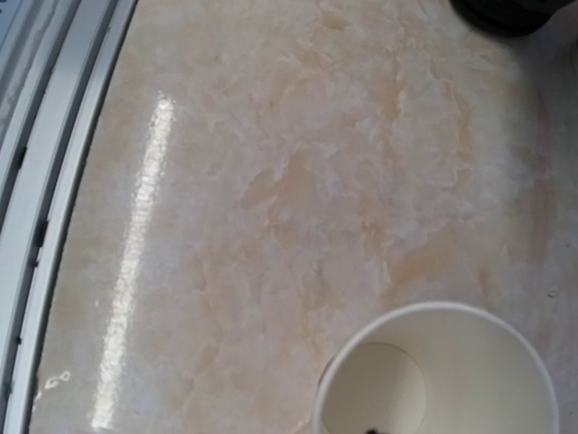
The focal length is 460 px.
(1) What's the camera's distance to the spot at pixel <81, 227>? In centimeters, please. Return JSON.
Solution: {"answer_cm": 26.1}
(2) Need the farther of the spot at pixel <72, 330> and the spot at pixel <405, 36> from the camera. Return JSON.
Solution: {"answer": "spot at pixel <405, 36>"}
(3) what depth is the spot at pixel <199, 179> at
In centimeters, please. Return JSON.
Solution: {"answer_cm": 27.2}
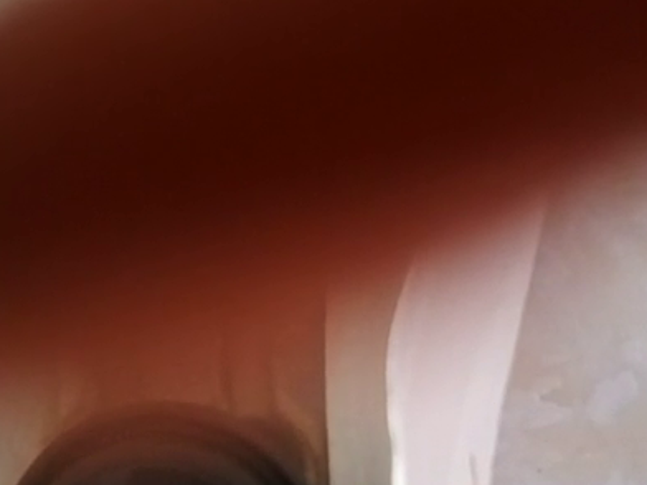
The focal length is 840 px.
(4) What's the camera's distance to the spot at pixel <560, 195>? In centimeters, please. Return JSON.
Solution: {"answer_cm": 34.7}
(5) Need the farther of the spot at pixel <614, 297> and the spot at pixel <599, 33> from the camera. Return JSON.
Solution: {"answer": "spot at pixel <599, 33>"}
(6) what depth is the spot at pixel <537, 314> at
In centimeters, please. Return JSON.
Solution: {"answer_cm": 34.0}
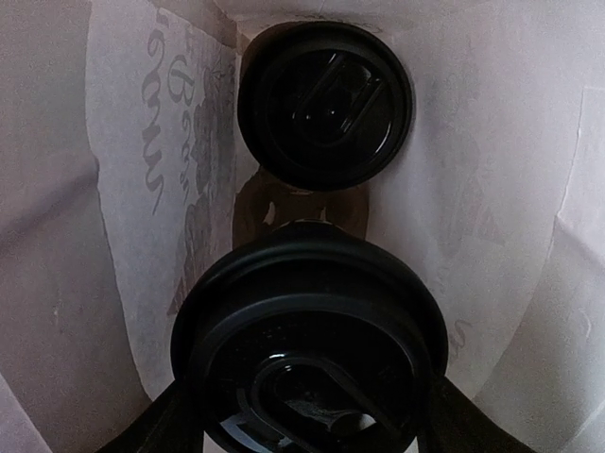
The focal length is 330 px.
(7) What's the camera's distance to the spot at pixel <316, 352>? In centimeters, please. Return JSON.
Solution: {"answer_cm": 7.9}
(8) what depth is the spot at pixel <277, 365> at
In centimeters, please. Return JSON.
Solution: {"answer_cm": 7.8}
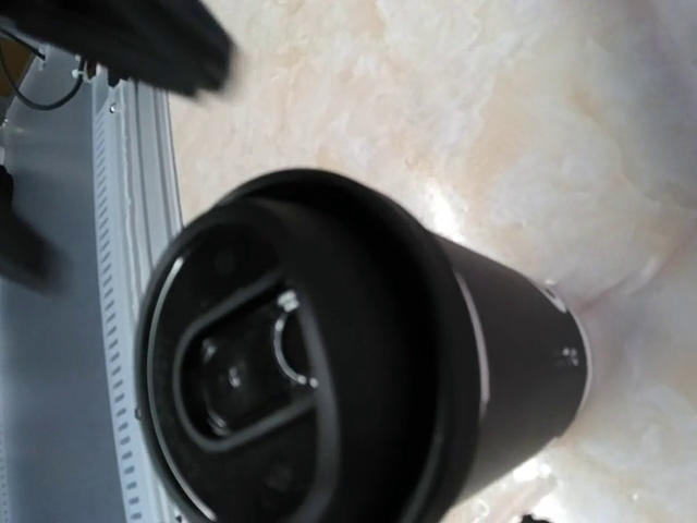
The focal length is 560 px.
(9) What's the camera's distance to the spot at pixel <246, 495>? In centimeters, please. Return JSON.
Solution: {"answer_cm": 10.0}
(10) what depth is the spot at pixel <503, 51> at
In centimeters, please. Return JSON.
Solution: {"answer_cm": 21.3}
